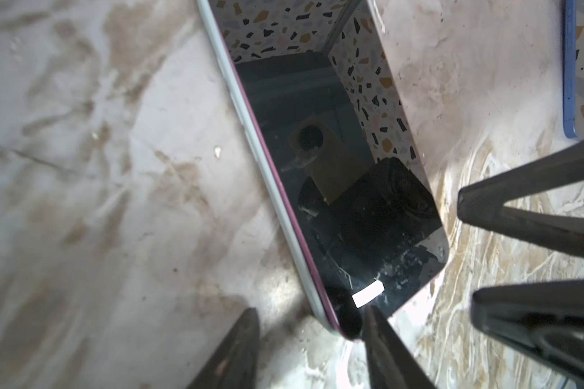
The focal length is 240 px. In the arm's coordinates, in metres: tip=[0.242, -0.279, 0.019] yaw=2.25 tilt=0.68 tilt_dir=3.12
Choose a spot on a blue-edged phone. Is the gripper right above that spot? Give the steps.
Blue-edged phone: pixel (582, 63)
Where the gripper would land: (294, 310)
Gap right in the image ~ 0.302 m
Gap up in the image ~ 0.167 m
Image right, in the arm's axes = (cos(yaw), sin(yaw)) = (cos(2.25), sin(2.25)) = (-0.628, 0.778)
Image up, in the arm's axes = (-sin(yaw), cos(yaw)) = (-0.778, -0.628)
Move = gap right * image right + gap up * image up = 0.302 * (-0.628, 0.778) + 0.167 * (-0.778, -0.628) = (-0.320, 0.130) m
New position = tip + move = (0.242, -0.279) + (-0.320, 0.130) = (-0.078, -0.149) m
Distance to move = sqrt((-0.320)**2 + 0.130**2) = 0.345 m
Lined up (within 0.02 m)? 0.345 >= 0.02, so no
